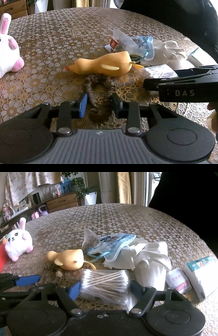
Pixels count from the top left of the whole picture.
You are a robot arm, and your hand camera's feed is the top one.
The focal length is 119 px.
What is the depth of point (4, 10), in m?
0.97
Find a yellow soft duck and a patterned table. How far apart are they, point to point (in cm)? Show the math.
Yellow soft duck: pixel (105, 67), depth ≈ 18.3 cm
Patterned table: pixel (69, 33), depth ≈ 32.2 cm
Difference in the image plane ≈ 13.7 cm
Depth difference = 32.2 − 18.3 = 13.9 cm
Straight-line distance = √(difference in the image plane² + depth difference²) = √(13.7² + 13.9²) = 19.5 cm
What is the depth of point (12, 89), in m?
0.17
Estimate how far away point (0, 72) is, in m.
0.16
